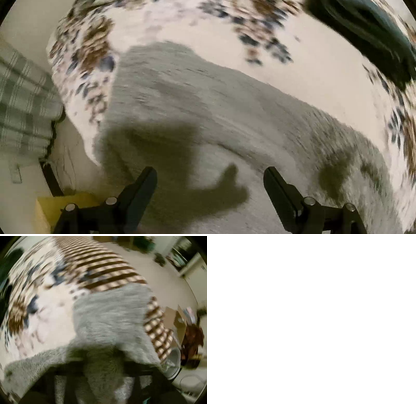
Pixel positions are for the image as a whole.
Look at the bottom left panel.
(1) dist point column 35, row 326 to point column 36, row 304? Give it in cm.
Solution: 7.2
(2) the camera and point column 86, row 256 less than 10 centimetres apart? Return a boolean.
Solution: false
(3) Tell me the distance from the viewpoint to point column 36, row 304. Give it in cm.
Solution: 18.5
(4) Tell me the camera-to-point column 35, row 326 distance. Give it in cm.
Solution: 17.8
